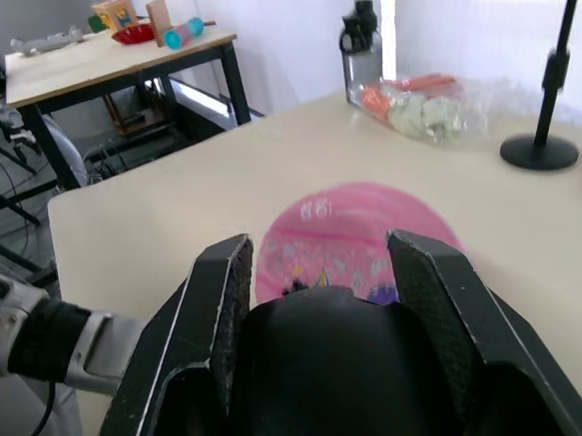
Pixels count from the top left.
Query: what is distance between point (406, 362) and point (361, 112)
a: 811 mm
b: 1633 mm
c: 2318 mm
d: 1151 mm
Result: a
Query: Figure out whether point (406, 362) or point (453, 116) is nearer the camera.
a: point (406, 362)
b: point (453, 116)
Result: a
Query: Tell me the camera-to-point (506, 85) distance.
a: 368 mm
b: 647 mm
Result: b
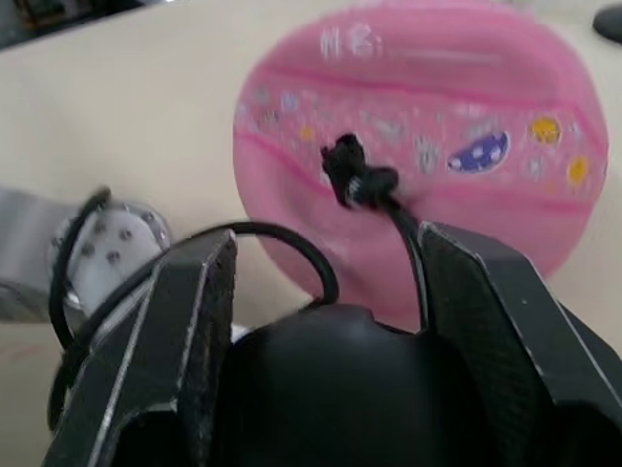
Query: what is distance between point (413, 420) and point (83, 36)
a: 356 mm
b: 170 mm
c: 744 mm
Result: c
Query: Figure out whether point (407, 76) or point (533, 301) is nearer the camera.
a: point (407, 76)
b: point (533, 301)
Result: b
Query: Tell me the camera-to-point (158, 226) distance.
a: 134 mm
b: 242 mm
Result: b
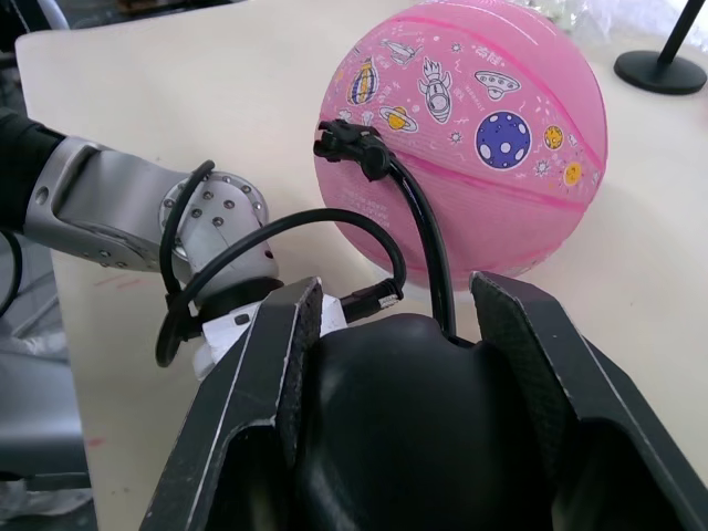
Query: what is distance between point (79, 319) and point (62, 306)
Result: 18 mm
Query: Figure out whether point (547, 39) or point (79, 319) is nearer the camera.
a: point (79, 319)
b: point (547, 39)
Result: b
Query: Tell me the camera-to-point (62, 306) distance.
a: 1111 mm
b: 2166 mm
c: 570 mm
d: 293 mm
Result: d
